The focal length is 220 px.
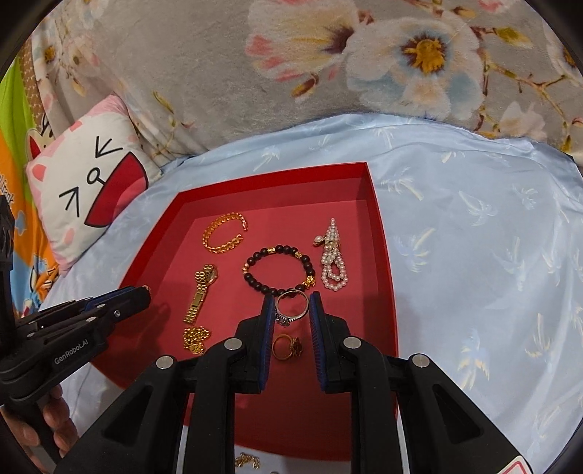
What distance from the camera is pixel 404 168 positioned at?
23.5 cm

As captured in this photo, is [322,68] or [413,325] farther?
[322,68]

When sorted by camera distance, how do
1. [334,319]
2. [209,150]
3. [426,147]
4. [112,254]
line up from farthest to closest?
[209,150]
[112,254]
[426,147]
[334,319]

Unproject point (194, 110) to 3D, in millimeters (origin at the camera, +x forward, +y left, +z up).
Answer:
(359, 196, 268)

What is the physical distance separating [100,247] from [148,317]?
0.301m

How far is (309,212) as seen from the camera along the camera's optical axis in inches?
9.90

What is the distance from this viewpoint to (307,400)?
0.129m

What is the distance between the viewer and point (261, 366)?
71 millimetres

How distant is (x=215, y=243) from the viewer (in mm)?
256

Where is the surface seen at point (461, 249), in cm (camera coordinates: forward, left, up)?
(16.6, -15.6, -0.4)

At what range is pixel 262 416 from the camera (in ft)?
0.411

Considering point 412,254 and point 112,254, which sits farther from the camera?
point 112,254

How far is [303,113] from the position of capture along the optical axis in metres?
0.341

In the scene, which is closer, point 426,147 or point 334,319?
point 334,319

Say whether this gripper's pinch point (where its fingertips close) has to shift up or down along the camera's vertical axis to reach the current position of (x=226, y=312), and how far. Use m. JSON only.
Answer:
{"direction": "down", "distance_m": 0.024}

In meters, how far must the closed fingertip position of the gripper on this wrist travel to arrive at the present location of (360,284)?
0.074

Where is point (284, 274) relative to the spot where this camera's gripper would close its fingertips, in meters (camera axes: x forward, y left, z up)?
(0.076, 0.009, 0.010)

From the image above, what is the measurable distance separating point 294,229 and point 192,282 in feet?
0.412

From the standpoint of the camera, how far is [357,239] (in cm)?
21.0

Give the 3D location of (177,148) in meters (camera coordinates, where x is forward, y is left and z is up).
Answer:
(0.457, 0.278, 0.233)

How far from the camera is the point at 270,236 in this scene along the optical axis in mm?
242

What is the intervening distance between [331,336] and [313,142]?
0.290m

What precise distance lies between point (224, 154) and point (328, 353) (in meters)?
0.395

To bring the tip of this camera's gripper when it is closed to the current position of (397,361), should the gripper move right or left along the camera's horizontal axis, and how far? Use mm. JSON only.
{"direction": "right", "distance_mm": 39}

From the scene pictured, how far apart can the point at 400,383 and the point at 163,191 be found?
1.476ft

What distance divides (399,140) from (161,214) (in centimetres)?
39.6

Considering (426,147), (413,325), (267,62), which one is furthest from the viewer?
(267,62)
